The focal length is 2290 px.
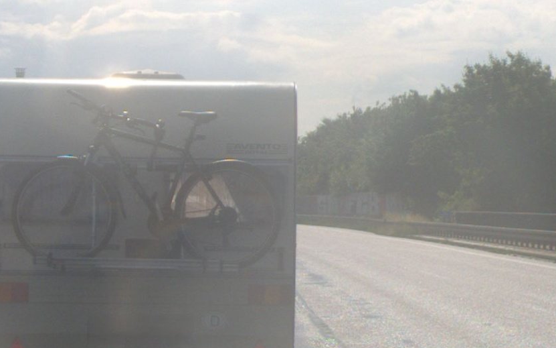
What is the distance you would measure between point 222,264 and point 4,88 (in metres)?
2.01

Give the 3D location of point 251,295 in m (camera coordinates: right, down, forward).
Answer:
(-0.17, 0.81, 15.36)

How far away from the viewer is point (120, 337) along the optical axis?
15.5m

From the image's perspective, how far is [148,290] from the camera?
15.4 metres

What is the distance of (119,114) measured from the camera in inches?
600

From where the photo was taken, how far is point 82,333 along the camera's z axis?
50.5 feet

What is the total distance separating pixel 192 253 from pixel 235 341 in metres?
0.67

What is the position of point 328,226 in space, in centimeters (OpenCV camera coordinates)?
(33, 35, 1533)

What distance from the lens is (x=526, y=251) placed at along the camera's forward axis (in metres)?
74.0

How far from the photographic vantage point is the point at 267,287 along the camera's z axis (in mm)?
15366

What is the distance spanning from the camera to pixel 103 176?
50.0ft

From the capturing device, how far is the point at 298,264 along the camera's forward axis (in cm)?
1540

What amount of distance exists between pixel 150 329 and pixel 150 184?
101cm

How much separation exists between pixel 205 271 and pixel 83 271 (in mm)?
809

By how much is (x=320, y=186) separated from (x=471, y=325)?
1321 centimetres

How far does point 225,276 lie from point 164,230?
578 millimetres

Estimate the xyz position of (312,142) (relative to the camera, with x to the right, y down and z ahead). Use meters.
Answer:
(0.23, -0.21, 15.57)

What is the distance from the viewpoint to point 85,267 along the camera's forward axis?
14988mm
